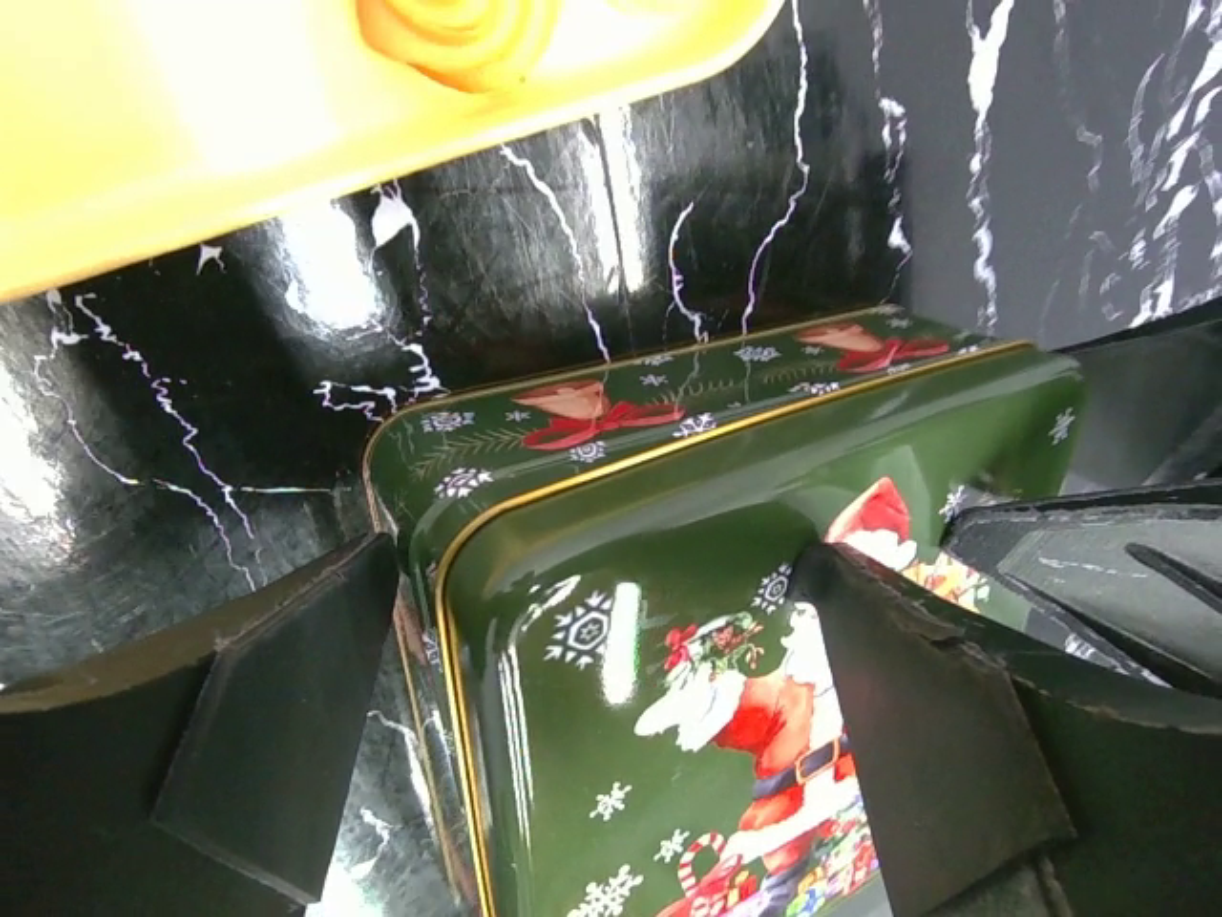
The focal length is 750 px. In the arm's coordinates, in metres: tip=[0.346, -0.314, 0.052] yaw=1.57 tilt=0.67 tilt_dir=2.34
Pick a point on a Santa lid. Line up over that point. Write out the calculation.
Santa lid: at (881, 511)
Where the gripper would land: (604, 562)
Error right in the picture: about 0.055 m
Error up in the picture: about 0.007 m
Picture right, in the arm's axes = (cos(yaw), sin(yaw)) = (cos(1.57), sin(1.57)) = (0.001, 1.000)
Picture up, in the arm's axes = (-sin(yaw), cos(yaw)) = (-1.000, 0.001)
Move = error right * picture right + error up * picture up = 0.055 * (0.001, 1.000) + 0.007 * (-1.000, 0.001) = (-0.007, 0.055) m
Target = tip + move = (0.346, -0.314) + (-0.007, 0.055) = (0.339, -0.259) m
Length of the move = sqrt((-0.007)^2 + 0.055^2) = 0.055 m
Already lined up (within 0.02 m)? 0.055 >= 0.02, so no
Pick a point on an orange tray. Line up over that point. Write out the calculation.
Orange tray: at (172, 123)
Where the gripper would land: (604, 562)
Error right in the picture: about -0.060 m
Error up in the picture: about 0.079 m
Picture right, in the arm's axes = (cos(yaw), sin(yaw)) = (cos(1.57), sin(1.57)) = (0.001, 1.000)
Picture up, in the arm's axes = (-sin(yaw), cos(yaw)) = (-1.000, 0.001)
Move = error right * picture right + error up * picture up = -0.060 * (0.001, 1.000) + 0.079 * (-1.000, 0.001) = (-0.079, -0.060) m
Target = tip + move = (0.346, -0.314) + (-0.079, -0.060) = (0.267, -0.374) m
Length of the move = sqrt((-0.079)^2 + (-0.060)^2) = 0.099 m
Already lined up (within 0.02 m)? 0.099 >= 0.02, so no
